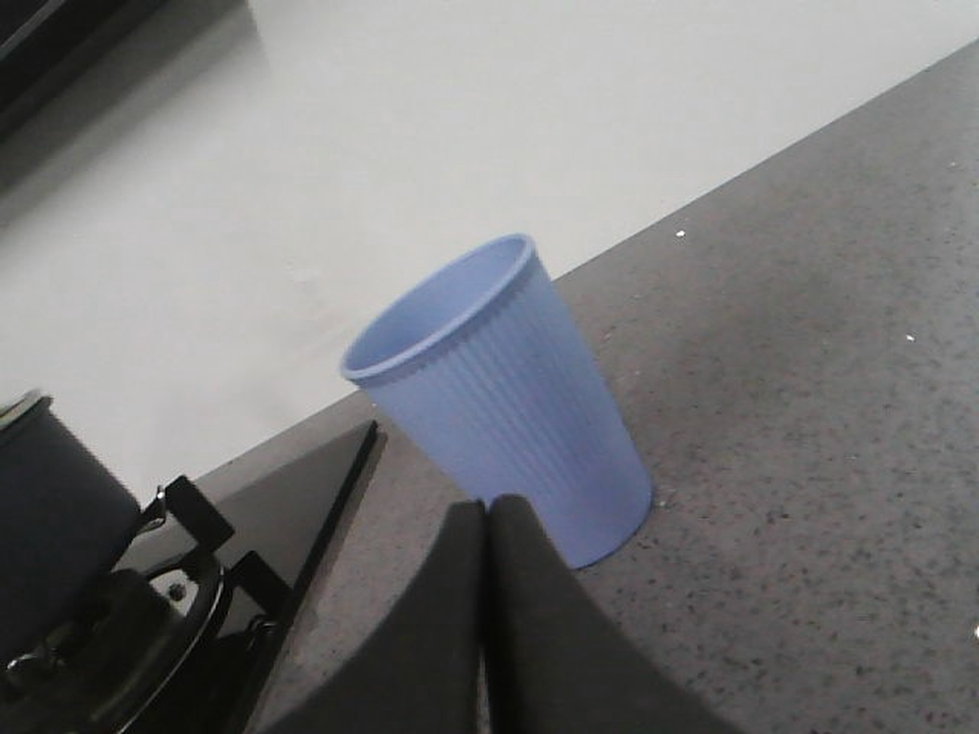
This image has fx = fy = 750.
The pale blue ribbed cup located at (478, 360) lies ahead of the gripper tips, along the gripper axis, by 11.5 cm.
With respect to the gripper tips, the lateral displacement of the pale blue ribbed cup located at (478, 360) is 0.4 cm to the left.
